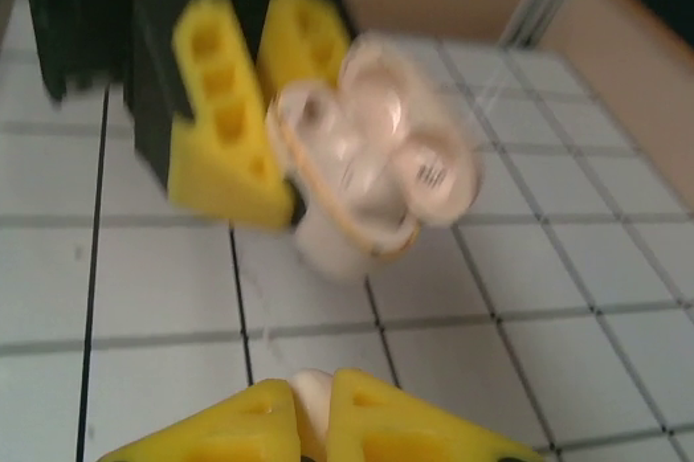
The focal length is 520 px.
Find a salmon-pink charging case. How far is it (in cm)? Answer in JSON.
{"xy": [376, 154], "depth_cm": 12.9}
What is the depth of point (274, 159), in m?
0.138
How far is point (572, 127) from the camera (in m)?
0.624
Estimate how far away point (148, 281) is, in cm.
36.5
